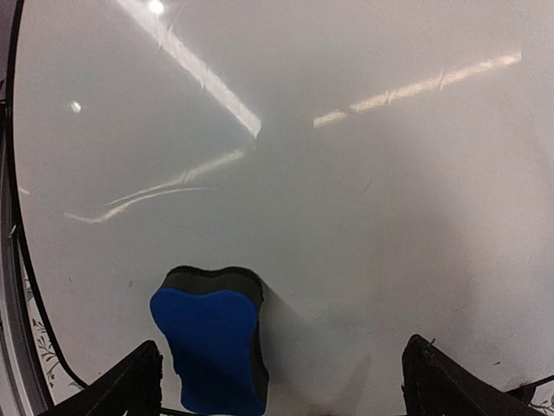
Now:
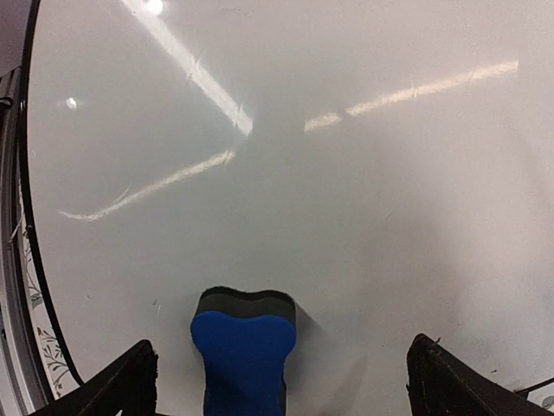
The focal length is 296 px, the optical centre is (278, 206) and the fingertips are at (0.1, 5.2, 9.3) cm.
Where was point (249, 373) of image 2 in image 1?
[214, 354]
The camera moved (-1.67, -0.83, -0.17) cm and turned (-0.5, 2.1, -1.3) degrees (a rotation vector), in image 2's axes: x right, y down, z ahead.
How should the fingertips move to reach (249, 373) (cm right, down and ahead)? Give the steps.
Same point in image 1: (214, 354)
Lens distortion: large, but it has little effect on this depth
Corrected for the turn = (214, 354) rotated by (0.5, -2.1, 1.3) degrees = (200, 350)
Disparity in x = 200 - 249 = -49 px
Pixels from centre = 200 - 278 = -78 px
Depth = (focal length · move right - pixels from centre · move ahead) / disparity = (296 · (-1.67) - (-78) · (-0.17)) / (-49) = (-494.32 - 13.26) / (-49) = -507.58 / (-49) = 10.4 cm
Right of the camera ≈ -1.1 cm
Down from the camera ≈ 6.7 cm
From the fingertips = (right, down, depth) - fingertips = (-1.1, 6.7, 10.4) - (0.1, 5.2, 9.3) = (-1.2, 1.5, 1.1) cm
Between the fingers? maybe
